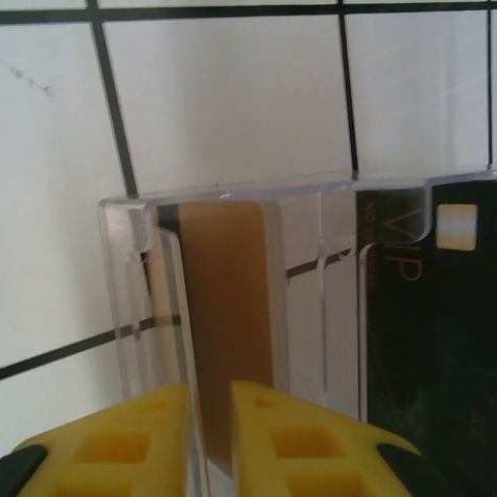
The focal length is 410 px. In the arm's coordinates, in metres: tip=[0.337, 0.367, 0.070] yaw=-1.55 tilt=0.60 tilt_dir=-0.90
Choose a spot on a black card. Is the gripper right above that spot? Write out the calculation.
Black card: pixel (450, 343)
Where the gripper would land: (134, 338)
Offset right in the image ≈ 0.059 m
Offset up in the image ≈ 0.009 m
Image right, in the arm's axes = (cos(yaw), sin(yaw)) = (cos(-1.55), sin(-1.55)) = (0.021, -1.000)
Image up, in the arm's axes = (-sin(yaw), cos(yaw)) = (1.000, 0.021)
Move = offset right × image right + offset up × image up = 0.059 × (0.021, -1.000) + 0.009 × (1.000, 0.021) = (0.010, -0.059) m
Target = tip + move = (0.337, 0.367) + (0.010, -0.059) = (0.347, 0.308) m
Length of the move = √(0.010² + (-0.059)²) = 0.060 m
Lined up (within 0.02 m)? 0.060 ≥ 0.02, so no
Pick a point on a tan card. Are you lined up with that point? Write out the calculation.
Tan card: pixel (228, 300)
Where the gripper would land: (134, 338)
Offset right in the image ≈ 0.011 m
Offset up in the image ≈ 0.020 m
Image right, in the arm's axes = (cos(yaw), sin(yaw)) = (cos(-1.55), sin(-1.55)) = (0.021, -1.000)
Image up, in the arm's axes = (-sin(yaw), cos(yaw)) = (1.000, 0.021)
Move = offset right × image right + offset up × image up = 0.011 × (0.021, -1.000) + 0.020 × (1.000, 0.021) = (0.020, -0.011) m
Target = tip + move = (0.337, 0.367) + (0.020, -0.011) = (0.357, 0.356) m
Length of the move = √(0.020² + (-0.011)²) = 0.023 m
Lined up (within 0.02 m)? 0.023 ≥ 0.02, so no
